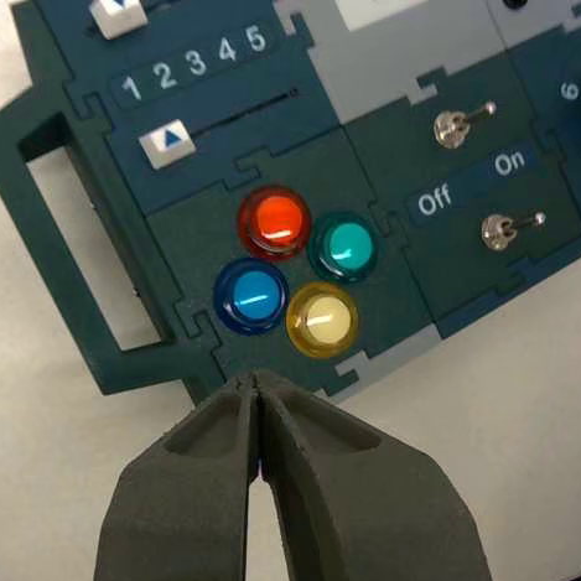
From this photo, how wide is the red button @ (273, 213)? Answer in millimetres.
Edge to edge, the red button @ (273, 213) spans 30 millimetres.
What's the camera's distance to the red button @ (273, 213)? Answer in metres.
The red button @ (273, 213) sits 0.225 metres from the camera.
